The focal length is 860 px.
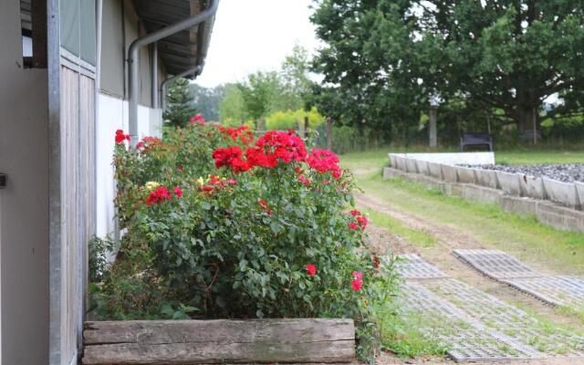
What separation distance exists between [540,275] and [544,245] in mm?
1822

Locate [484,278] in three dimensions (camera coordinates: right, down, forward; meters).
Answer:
(2.07, 1.03, 9.26)

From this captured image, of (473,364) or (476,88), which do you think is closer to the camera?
(473,364)

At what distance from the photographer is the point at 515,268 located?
9797 millimetres

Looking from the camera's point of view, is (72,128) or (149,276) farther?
(149,276)

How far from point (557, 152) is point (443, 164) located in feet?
39.1

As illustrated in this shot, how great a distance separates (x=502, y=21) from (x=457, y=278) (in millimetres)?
20383

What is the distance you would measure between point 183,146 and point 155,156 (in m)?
1.11

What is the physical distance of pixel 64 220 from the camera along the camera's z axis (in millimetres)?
3830

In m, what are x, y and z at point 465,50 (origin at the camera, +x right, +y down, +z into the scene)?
(5.90, -4.47, 29.25)

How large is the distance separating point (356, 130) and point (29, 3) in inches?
1165

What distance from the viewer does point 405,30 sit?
30.6 meters

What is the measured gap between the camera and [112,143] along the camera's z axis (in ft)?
29.0

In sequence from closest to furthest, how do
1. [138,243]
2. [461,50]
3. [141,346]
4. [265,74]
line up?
[141,346], [138,243], [461,50], [265,74]

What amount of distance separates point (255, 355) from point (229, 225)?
2.60ft

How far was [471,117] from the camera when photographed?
33719 mm

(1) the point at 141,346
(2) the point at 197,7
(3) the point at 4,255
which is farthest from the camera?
(2) the point at 197,7

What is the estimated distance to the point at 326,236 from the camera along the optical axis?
5234 millimetres

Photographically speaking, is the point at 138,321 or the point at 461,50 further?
the point at 461,50

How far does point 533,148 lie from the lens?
30.2 metres

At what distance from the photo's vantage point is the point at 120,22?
9836mm

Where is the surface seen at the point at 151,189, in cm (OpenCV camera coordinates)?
(-118, 6, 724)

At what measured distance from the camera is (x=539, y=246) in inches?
436
